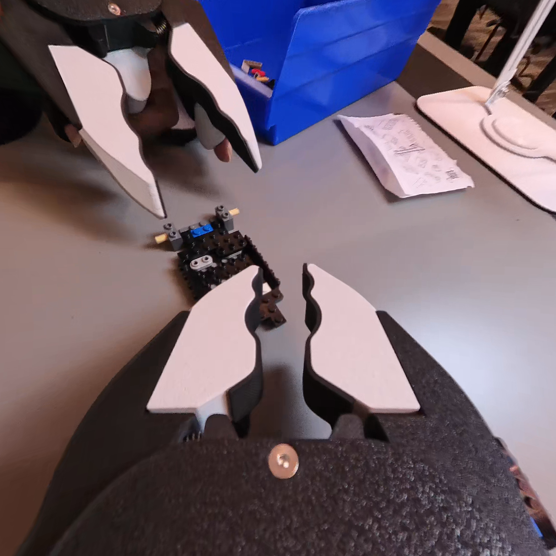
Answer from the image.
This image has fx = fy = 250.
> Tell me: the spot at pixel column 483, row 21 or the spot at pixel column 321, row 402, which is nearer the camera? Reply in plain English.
Should be the spot at pixel column 321, row 402.
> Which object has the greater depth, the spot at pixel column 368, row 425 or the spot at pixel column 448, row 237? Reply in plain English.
It's the spot at pixel column 448, row 237.
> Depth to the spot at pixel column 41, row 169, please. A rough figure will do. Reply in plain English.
I'd say 21 cm.
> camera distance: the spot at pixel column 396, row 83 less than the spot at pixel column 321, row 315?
Nope.
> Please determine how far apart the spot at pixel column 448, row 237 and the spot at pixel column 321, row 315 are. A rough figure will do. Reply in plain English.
Approximately 20 cm.
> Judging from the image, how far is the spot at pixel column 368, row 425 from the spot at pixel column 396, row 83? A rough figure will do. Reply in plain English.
My estimate is 46 cm.
